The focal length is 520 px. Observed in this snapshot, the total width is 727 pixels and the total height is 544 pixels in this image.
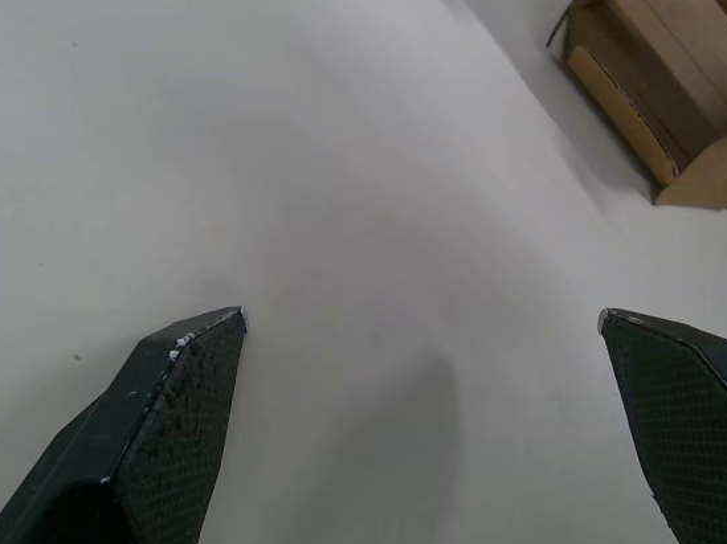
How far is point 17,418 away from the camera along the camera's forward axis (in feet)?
0.268

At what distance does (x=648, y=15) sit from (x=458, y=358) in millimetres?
151

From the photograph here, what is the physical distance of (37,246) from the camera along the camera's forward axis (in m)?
0.096

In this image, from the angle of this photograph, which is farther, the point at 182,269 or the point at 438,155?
the point at 438,155

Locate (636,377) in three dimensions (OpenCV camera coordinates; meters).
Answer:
(0.047, 0.018, 0.087)

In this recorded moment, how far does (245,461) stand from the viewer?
9.0cm

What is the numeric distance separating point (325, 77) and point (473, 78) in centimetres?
6.0

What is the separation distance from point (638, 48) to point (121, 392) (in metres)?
0.196

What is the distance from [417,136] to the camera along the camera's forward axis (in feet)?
0.486

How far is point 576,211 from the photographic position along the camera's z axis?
0.167m

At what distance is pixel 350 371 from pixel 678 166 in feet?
0.470

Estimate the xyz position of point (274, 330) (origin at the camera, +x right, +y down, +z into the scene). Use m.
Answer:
(-0.018, 0.012, 0.105)

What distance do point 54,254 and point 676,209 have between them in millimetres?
200

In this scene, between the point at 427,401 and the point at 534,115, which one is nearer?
the point at 427,401

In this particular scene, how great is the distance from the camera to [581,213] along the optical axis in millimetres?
168

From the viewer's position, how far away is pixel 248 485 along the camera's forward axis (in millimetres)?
88

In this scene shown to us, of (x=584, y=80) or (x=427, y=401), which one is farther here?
(x=584, y=80)

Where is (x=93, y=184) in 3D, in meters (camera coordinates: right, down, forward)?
(-0.054, -0.017, 0.105)

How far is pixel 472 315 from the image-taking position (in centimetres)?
12.4

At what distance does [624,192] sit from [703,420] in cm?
13.5

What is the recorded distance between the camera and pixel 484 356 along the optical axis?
0.120m
